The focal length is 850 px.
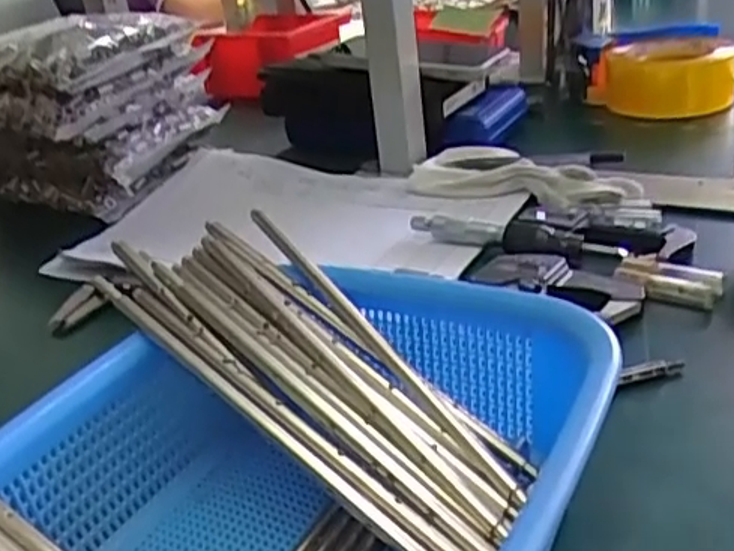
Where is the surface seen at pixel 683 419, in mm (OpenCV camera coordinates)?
(149, 68, 399)

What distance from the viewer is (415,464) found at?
1.096 feet

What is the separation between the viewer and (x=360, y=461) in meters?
0.33

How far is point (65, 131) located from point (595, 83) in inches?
18.25

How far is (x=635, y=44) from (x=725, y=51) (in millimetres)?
79

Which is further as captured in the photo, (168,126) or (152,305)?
(168,126)

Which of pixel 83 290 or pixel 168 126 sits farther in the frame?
pixel 168 126

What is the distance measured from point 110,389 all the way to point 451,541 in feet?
0.52

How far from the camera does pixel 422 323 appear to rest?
38.9 cm

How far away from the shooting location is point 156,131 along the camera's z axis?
2.284 feet

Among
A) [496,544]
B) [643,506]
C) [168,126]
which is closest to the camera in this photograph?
[496,544]

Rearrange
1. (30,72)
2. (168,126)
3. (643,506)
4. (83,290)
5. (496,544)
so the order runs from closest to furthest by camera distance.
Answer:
(496,544) < (643,506) < (83,290) < (30,72) < (168,126)

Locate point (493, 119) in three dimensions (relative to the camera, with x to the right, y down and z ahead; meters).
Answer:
(0.104, -0.128, 0.703)

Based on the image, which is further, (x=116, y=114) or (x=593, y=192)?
(x=116, y=114)

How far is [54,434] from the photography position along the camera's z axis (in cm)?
34.1

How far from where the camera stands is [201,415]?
40.1cm

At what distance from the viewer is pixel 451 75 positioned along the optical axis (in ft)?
2.16

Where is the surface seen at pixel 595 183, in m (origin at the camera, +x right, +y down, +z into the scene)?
(0.158, -0.063, 0.593)

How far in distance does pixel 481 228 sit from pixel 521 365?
0.19m

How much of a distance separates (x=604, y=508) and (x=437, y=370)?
9.6 cm

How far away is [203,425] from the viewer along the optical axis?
0.40 metres

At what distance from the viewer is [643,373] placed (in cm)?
42.2

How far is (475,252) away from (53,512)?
32.0 centimetres
